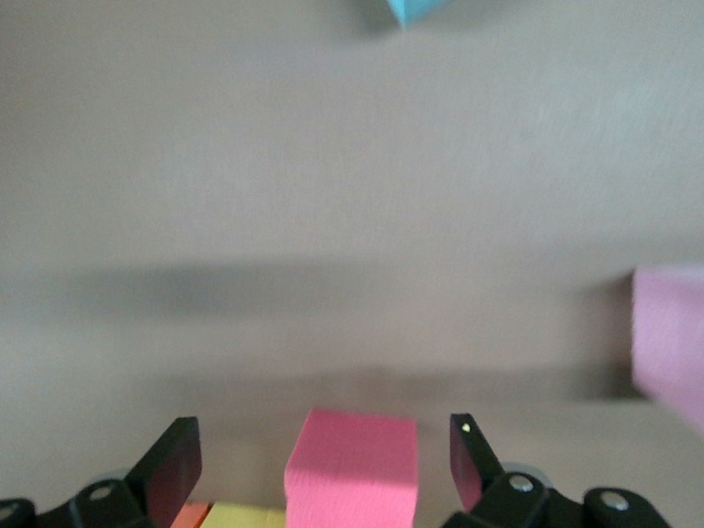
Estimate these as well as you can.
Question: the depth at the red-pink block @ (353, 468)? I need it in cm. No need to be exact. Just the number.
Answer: 20

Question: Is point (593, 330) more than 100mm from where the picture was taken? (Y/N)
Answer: Y

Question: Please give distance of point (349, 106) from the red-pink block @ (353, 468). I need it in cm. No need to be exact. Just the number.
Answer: 18

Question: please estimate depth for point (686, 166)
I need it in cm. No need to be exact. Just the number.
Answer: 20

